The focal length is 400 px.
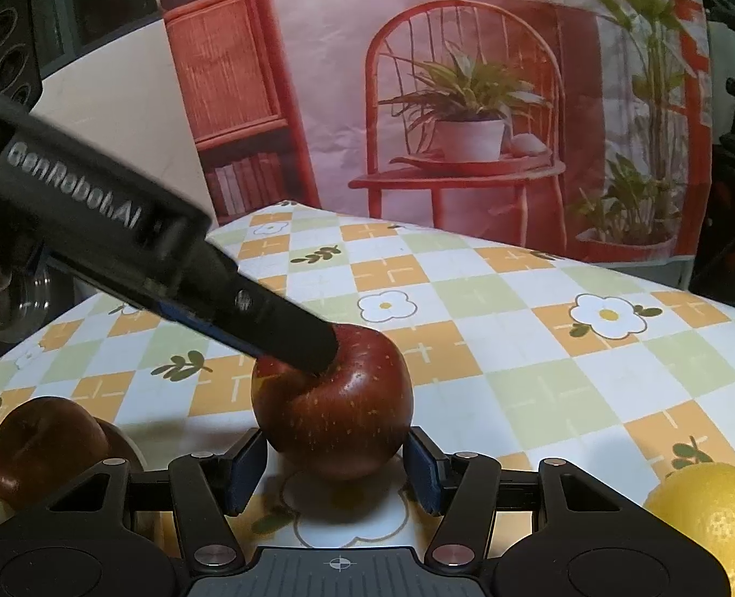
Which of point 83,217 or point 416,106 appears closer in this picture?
point 83,217

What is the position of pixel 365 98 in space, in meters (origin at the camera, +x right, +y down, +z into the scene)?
(0.003, -0.368, 0.679)

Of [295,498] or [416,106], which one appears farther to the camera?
[416,106]

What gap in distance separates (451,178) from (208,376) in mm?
660

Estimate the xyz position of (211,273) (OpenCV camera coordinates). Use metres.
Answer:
(-0.038, -0.007, 0.095)

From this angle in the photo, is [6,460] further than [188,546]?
Yes

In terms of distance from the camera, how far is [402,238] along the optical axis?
1.263 feet

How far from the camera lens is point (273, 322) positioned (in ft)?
0.380

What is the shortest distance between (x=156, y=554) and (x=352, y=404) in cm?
7.5

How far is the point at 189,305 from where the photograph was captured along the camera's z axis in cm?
9.9

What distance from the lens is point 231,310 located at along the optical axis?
0.107m

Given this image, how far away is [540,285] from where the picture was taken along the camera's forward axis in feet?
0.922

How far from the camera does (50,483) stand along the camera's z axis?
0.107 m

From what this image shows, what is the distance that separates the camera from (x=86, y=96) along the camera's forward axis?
831 mm

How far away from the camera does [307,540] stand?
13.5 centimetres

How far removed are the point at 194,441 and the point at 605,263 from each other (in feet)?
3.223

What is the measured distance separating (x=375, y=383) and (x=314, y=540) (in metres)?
0.071

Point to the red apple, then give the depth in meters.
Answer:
[332, 402], 0.117 meters
